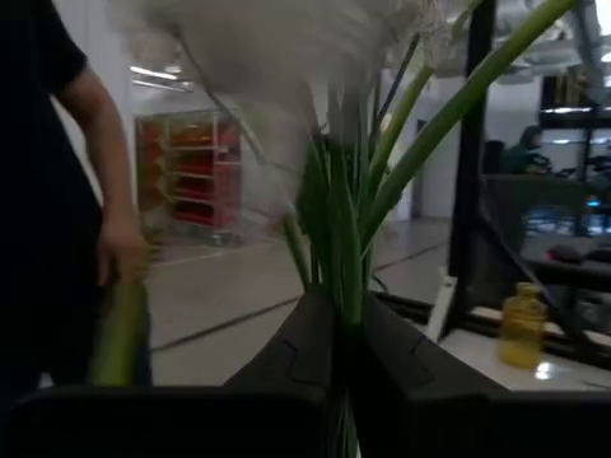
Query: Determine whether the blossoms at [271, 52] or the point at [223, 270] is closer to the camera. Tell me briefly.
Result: The blossoms at [271, 52] is closer.
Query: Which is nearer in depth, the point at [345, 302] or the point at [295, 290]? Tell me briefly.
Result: the point at [345, 302]
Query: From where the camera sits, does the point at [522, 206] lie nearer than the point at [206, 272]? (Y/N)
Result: Y.
